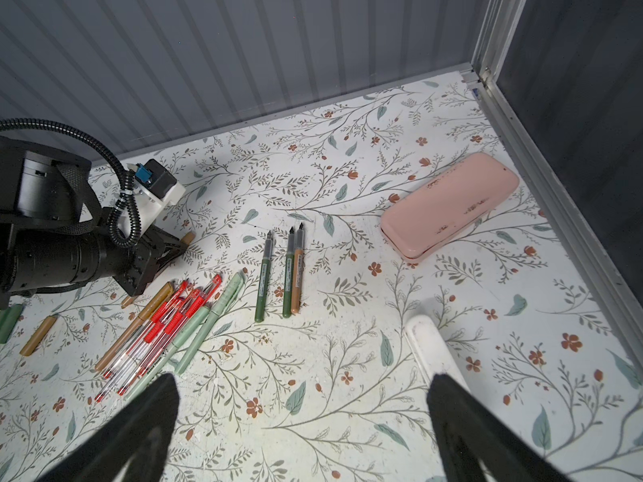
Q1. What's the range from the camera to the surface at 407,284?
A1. 33.4 centimeters.

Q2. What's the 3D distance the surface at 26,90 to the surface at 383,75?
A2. 66.3 centimeters.

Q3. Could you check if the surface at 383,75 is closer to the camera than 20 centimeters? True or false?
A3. False.

